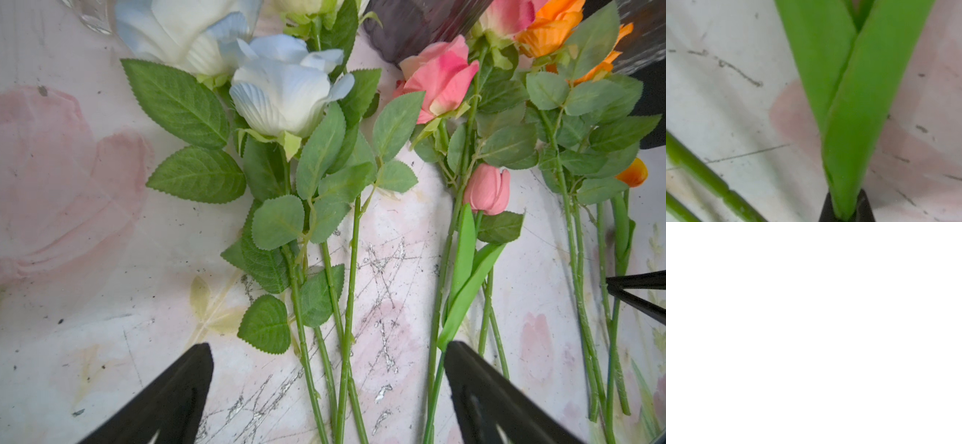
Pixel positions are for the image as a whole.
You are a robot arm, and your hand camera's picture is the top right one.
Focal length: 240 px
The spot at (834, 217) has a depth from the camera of 0.085 meters.
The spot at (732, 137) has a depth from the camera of 0.104 meters.
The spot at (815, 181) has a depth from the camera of 0.104 meters.
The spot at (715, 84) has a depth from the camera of 0.095 meters.
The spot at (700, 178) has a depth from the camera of 0.118 meters.
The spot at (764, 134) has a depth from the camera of 0.100 meters.
